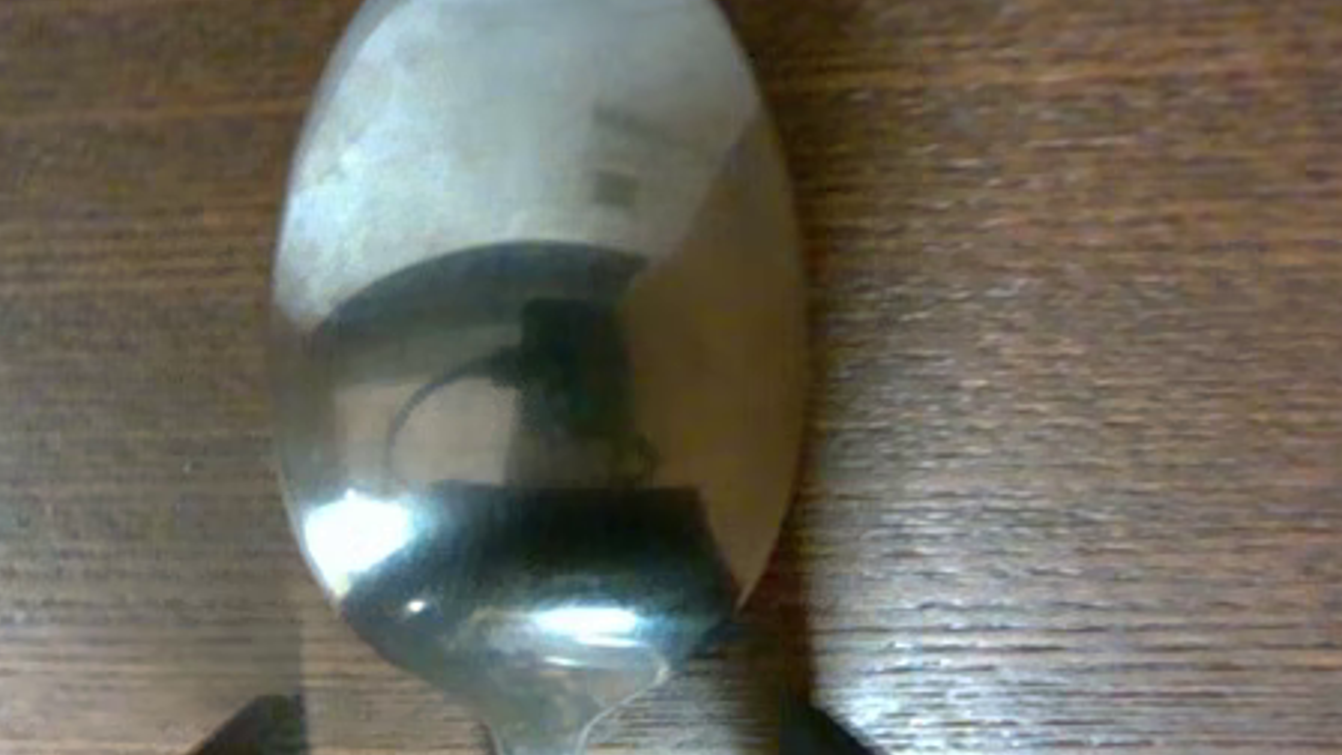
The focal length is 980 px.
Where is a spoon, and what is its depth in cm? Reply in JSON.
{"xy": [543, 286], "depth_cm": 6.8}
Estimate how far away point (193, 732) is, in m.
0.101
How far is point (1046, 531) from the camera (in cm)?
8.7
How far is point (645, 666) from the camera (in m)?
0.074
